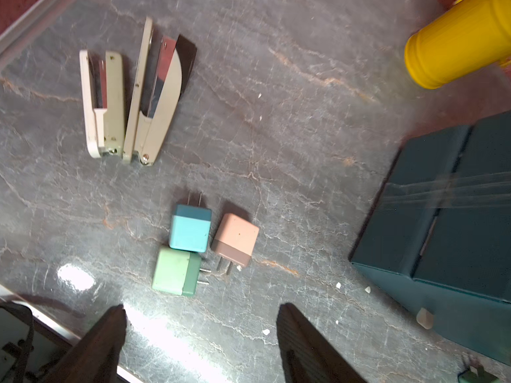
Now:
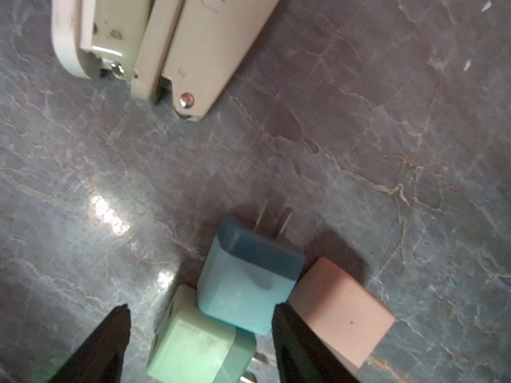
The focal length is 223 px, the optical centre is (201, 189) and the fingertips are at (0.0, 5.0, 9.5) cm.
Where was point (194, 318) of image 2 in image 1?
[169, 251]
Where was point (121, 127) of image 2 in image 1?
[116, 176]
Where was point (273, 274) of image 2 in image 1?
[200, 220]
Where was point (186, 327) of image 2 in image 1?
[166, 255]
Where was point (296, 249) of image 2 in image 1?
[208, 208]
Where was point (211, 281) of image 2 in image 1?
[174, 232]
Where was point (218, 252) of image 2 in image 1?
[173, 218]
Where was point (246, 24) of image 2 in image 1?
[164, 121]
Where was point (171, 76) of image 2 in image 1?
[138, 149]
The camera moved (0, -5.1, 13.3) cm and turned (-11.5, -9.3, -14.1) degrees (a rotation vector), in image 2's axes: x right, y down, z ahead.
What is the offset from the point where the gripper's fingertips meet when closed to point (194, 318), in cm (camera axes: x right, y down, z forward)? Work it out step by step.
Match in image 1: (169, 251)
Lens distortion: small
Corrected for the turn = (169, 251) rotated by (11.5, 9.3, 14.1) degrees = (197, 200)
Disparity in y = 200 − 318 = -118 px
Pixels from centre = 200 − 189 = 11 px
Depth = (focal length × move down − pixels from centre × move ahead) / disparity = (223 × (-5.1) − 11 × 13.3) / (-118) = (-1137.3 − 146.3) / (-118) = -1283.6 / (-118) = 10.9 cm
Right of the camera ≈ -0.3 cm
Down from the camera ≈ 5.9 cm
From the fingertips = (right, down, depth) − fingertips = (-0.3, 5.9, 10.9) − (0.0, 5.0, 9.5) = (-0.3, 0.9, 1.4) cm
Would the fingertips close on that exact spot? maybe
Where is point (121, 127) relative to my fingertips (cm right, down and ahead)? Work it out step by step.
Match in image 1: (116, 176)
Lens distortion: small
Corrected for the turn = (116, 176) rotated by (11.5, 9.3, 14.1) degrees = (164, 116)
Disparity in x = 164 − 121 = 43 px
Pixels from centre = 164 − 201 = -37 px
Depth = (focal length × move right − pixels from centre × move ahead) / disparity = (223 × 0 − (-37) × 13.3) / 43 = (0 − (-492.1)) / 43 = 492.1 / 43 = 11.4 cm
Right of the camera ≈ -4.1 cm
Down from the camera ≈ -3.0 cm
From the fingertips = (right, down, depth) − fingertips = (-4.1, -3.0, 11.4) − (0.0, 5.0, 9.5) = (-4.1, -8.0, 1.9) cm
Would the fingertips close on that exact spot? no
